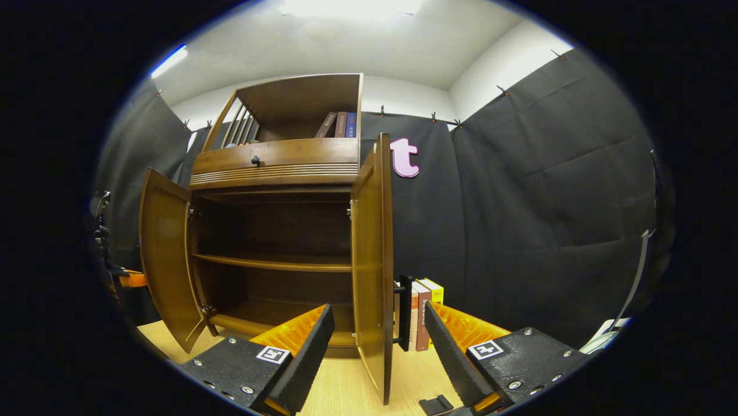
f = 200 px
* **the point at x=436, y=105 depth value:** 2.11 metres
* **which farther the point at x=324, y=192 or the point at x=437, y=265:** The point at x=437, y=265
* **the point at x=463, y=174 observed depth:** 1.21 metres
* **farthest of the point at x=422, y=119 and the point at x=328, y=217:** The point at x=422, y=119
